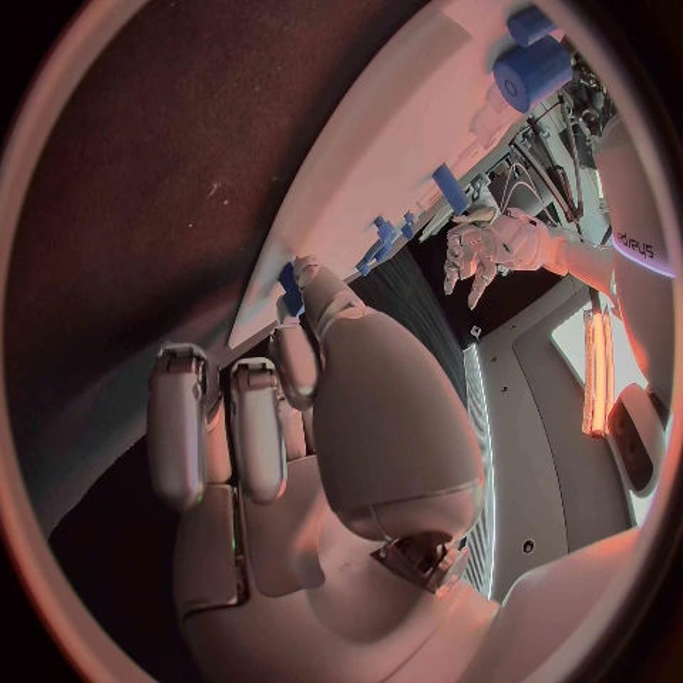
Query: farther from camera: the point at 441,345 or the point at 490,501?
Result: The point at 441,345.
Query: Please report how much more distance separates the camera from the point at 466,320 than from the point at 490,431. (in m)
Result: 1.17m.
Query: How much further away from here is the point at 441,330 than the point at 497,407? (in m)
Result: 0.56m.
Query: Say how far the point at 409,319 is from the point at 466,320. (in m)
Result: 1.82m.
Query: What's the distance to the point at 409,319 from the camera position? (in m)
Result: 1.54m.
